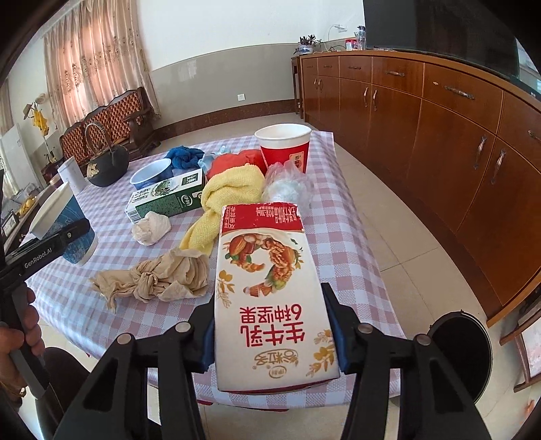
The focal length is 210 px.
> Camera-wise, the spot at <328, 91> or the spot at <244, 368>, which is closer?
the spot at <244, 368>
> In this picture, how far from the camera is the spot at <345, 192>?
11.8 in
> What depth would a depth sensor at the camera report for the spot at <283, 97>?
87.8 in
> Give the depth of the spot at <185, 227> relative to the camera.
10.2 in
